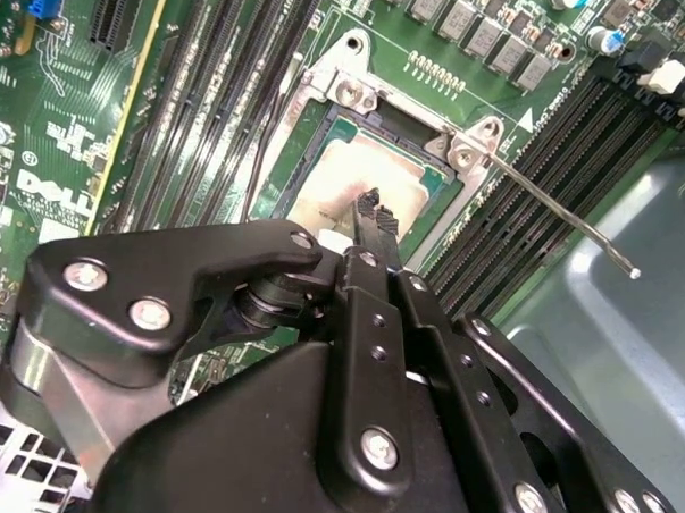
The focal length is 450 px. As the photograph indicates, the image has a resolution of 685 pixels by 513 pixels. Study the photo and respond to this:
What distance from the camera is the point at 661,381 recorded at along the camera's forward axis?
140 mm

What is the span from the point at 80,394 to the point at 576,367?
0.163 metres

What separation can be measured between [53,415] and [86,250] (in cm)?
2.6

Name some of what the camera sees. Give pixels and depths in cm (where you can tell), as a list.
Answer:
- cpu (351,170): 15.6 cm
- thin locking lever (565,211)

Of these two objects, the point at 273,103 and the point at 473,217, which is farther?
the point at 473,217

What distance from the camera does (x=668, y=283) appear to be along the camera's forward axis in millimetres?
153

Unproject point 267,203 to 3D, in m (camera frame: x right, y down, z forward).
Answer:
(-0.028, -0.020, 0.167)

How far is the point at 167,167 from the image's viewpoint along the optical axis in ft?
0.516

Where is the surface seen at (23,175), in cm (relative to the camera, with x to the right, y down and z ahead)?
(-11.6, -3.0, 15.9)

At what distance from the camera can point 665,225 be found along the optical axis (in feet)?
0.534

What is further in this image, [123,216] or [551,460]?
[123,216]

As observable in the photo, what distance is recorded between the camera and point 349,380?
7.4 centimetres

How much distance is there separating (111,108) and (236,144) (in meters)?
0.043

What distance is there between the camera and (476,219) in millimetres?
176

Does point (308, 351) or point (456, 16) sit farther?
point (456, 16)

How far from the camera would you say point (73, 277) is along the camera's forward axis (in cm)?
6.8

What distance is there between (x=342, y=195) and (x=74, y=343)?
0.362 feet

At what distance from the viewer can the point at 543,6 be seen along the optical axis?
139 millimetres
